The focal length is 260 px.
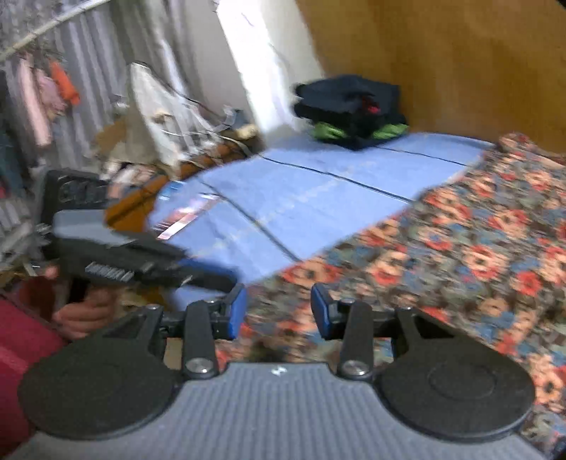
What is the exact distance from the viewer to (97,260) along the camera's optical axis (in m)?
0.15

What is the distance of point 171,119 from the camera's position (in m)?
0.74

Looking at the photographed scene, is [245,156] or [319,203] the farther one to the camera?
[245,156]

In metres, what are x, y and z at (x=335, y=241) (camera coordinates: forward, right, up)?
(0.305, 0.066, -0.017)

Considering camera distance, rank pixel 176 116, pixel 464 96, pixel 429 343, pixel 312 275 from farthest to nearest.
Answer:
pixel 176 116, pixel 464 96, pixel 312 275, pixel 429 343

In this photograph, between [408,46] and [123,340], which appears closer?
[123,340]

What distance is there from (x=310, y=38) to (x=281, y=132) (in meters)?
0.34

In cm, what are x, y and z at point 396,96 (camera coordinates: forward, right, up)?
(48.2, 25.4, 28.3)

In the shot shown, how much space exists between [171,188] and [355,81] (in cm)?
54.6

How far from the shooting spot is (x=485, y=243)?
188mm

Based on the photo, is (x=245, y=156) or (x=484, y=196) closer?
(x=484, y=196)

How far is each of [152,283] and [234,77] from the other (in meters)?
0.81

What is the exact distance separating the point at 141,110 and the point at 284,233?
61.8 cm

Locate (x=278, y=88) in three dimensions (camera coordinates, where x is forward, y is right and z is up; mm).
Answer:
(800, 0, 465)

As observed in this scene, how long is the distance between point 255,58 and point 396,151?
566 mm

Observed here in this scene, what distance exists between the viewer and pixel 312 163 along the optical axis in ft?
1.74

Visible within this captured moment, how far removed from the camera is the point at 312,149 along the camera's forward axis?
608 millimetres

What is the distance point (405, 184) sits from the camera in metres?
0.36

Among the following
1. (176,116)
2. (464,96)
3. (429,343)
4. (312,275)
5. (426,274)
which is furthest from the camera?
(176,116)

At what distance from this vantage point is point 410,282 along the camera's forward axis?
19.2 cm

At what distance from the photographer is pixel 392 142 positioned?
1.717ft

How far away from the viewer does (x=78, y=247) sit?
14.7cm

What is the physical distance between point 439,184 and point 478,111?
0.734 feet
